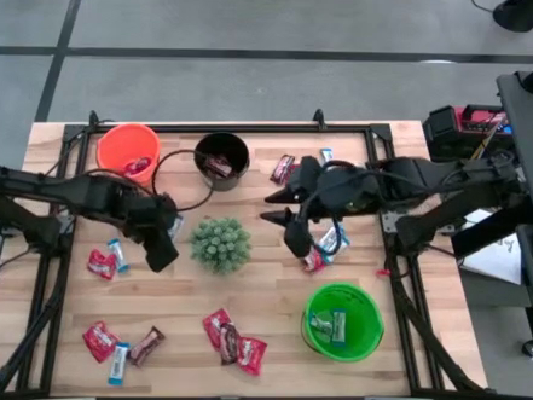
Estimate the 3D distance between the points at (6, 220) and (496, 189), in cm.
94.9
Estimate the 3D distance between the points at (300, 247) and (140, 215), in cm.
27.8
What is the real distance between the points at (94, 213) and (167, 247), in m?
0.174
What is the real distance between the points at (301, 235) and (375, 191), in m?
0.128
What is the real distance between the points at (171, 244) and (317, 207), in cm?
30.1
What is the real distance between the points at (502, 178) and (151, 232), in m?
0.616
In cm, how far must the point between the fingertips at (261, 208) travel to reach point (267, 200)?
2.0
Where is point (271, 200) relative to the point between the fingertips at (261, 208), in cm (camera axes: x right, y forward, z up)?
1.8, 0.1, 1.6
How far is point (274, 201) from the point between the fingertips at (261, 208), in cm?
2.9
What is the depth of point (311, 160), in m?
0.699
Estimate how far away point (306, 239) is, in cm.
61.6
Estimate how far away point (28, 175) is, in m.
0.651
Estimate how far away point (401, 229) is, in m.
0.908
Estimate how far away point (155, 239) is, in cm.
78.6
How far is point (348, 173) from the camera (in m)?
0.543
